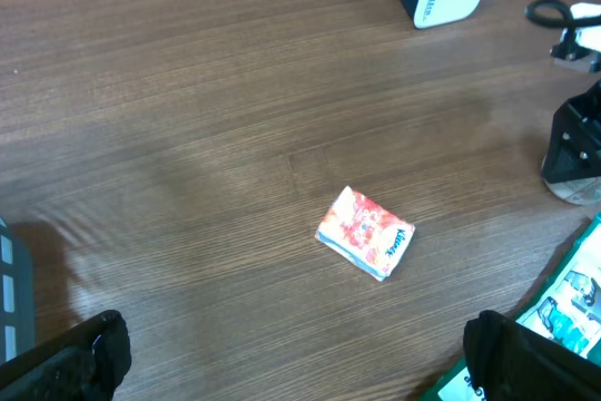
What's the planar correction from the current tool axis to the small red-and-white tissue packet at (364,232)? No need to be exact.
5 centimetres to the right; 9 centimetres down
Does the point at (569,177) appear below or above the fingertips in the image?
above
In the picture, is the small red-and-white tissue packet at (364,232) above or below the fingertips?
above
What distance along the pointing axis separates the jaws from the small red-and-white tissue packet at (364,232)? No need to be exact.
20 centimetres
